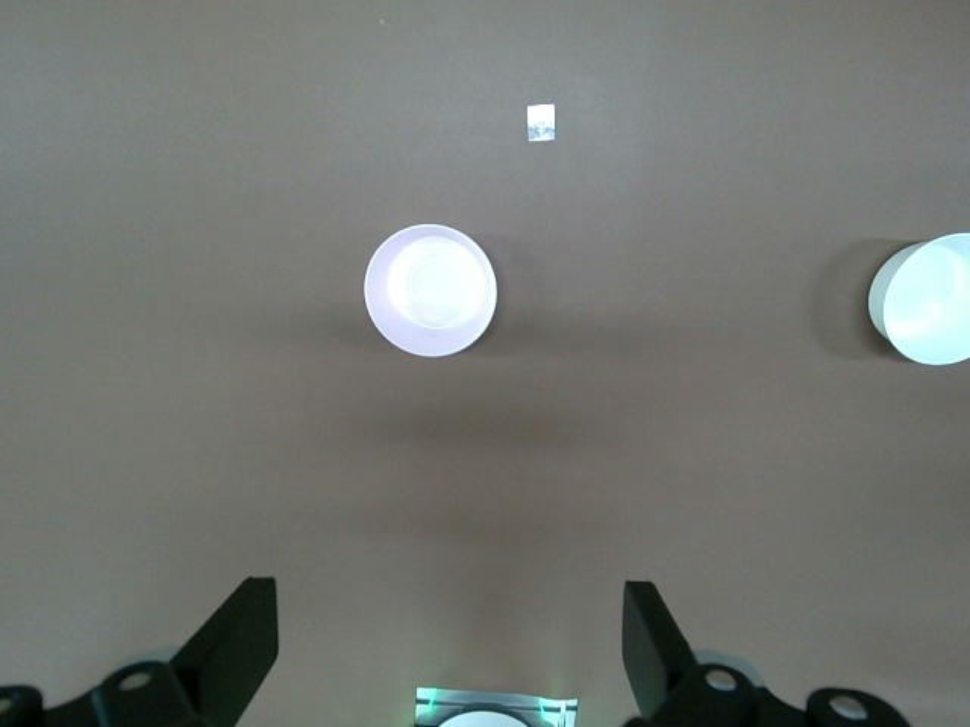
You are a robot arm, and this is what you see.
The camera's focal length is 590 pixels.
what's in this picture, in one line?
A wrist camera view of two pale round containers and a small whitish rectangle on a plain surface, with black gripper fingers at the bottom.
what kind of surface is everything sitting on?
a plain grey-brown flat surface
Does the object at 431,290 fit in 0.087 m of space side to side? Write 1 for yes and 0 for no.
0
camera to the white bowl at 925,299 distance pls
about 0.551 m
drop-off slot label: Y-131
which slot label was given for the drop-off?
Y-131
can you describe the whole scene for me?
Two pale round containers sit on a plain grey-brown surface, one left of centre and one cut off at the right edge. A small whitish rectangle lies near the top. Two black gripper fingers come in from the bottom corners, with a shiny pale object partly visible between them at the bottom edge.
